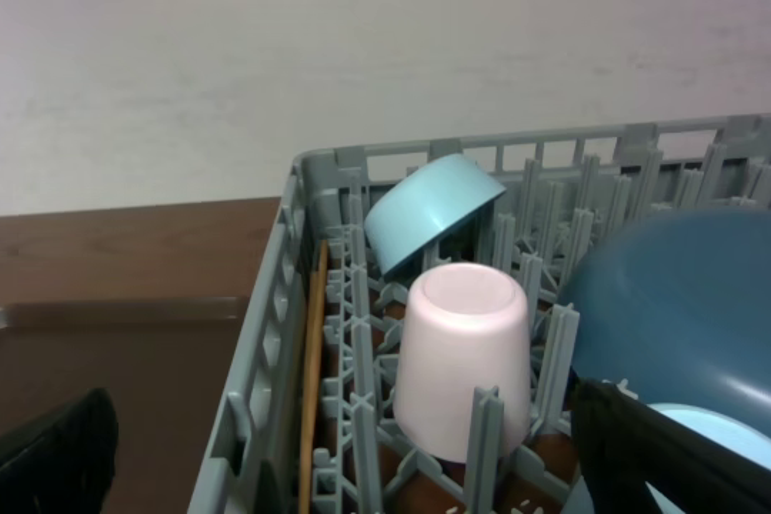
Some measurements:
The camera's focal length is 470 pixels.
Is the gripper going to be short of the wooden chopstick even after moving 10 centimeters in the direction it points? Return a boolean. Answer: true
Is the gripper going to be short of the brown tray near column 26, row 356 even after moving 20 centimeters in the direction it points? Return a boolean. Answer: true
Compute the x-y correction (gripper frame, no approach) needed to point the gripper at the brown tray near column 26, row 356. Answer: 26.0 centimeters left / 16.6 centimeters down
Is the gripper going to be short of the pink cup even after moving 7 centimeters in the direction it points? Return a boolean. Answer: true
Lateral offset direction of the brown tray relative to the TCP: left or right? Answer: left
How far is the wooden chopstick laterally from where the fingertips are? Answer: 1.6 centimeters left
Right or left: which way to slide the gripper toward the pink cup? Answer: right
